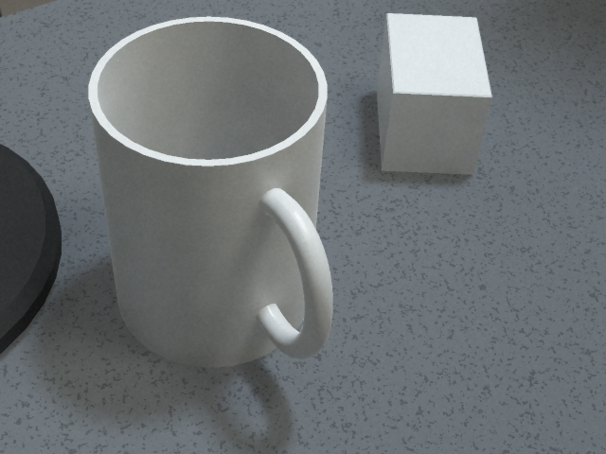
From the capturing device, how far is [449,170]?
0.476 meters

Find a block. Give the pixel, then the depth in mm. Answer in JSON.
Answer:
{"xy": [432, 94], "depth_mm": 442}

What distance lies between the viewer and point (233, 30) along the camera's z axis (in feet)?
1.211

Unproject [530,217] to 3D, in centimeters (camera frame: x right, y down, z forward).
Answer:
(10.8, -0.5, 46.0)

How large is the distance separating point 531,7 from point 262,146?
0.838ft

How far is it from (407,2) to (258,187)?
29.4cm

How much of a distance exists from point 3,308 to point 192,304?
81 millimetres

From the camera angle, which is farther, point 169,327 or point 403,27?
point 403,27

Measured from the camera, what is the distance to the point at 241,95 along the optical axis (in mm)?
391

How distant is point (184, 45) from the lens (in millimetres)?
372

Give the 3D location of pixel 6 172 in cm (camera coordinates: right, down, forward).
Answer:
(-13.4, -2.5, 43.8)

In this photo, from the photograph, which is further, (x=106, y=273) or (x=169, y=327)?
(x=106, y=273)

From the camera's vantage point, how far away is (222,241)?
33.8 centimetres

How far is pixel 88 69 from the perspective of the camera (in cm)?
52.1

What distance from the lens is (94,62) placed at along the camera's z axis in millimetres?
526

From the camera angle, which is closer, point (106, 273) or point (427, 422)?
point (427, 422)

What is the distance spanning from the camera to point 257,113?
1.296 ft

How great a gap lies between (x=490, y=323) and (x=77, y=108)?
237 mm
